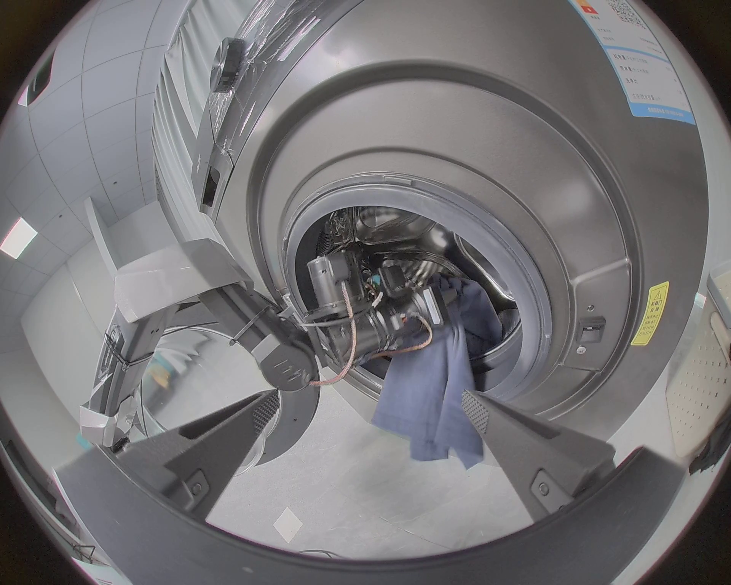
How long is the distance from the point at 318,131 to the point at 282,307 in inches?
11.56

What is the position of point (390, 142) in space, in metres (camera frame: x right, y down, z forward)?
(0.016, -0.097, 0.109)

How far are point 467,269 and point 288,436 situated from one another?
549 millimetres

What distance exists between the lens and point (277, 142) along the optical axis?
143 millimetres

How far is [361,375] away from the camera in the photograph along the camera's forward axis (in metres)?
0.36

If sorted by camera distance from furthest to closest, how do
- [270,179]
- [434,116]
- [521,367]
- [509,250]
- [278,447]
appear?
[278,447] → [270,179] → [521,367] → [509,250] → [434,116]

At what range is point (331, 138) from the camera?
124mm

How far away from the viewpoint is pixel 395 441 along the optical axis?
0.51 m

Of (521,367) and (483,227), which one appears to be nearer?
(483,227)

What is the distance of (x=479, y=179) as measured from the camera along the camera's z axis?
0.314ft

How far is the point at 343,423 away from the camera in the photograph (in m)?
0.64

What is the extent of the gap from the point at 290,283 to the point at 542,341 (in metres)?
0.30

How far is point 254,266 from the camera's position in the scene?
1.043 ft

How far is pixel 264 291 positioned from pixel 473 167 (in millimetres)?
361

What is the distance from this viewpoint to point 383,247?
0.52 meters

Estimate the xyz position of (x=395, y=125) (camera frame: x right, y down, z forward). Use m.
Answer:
(0.018, -0.103, 0.099)

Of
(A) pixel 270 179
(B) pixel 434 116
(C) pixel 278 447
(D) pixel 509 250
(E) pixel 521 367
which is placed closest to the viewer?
(B) pixel 434 116

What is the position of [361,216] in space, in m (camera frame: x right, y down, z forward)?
(-0.011, -0.202, 0.513)

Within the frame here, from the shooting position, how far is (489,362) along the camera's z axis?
0.795 feet

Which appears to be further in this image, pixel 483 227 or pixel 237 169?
pixel 237 169

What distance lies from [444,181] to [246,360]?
0.37 metres

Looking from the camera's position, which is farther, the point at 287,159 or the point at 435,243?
the point at 435,243

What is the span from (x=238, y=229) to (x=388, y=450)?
2.203 ft
